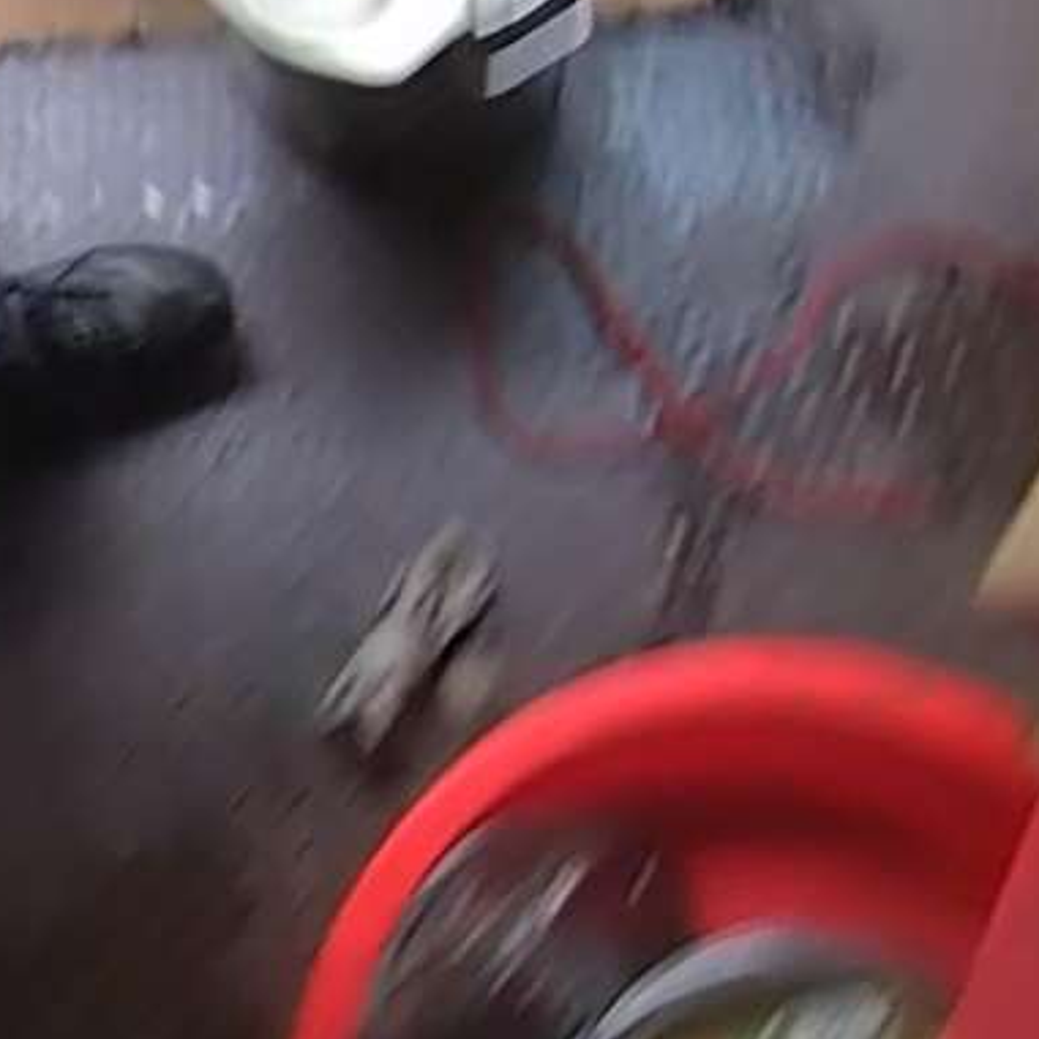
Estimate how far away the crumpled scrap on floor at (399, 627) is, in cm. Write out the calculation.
Edge pixels: (481, 541), (330, 737)
True span ≈ 18.5 cm
Span in pixels = √((481 - 330)² + (737 - 541)²) = 247 px
Focal length ≈ 1530 px
Distance = focal length · true span / span in pixels = 1530 · 18.5 / 247 = 114.6 cm
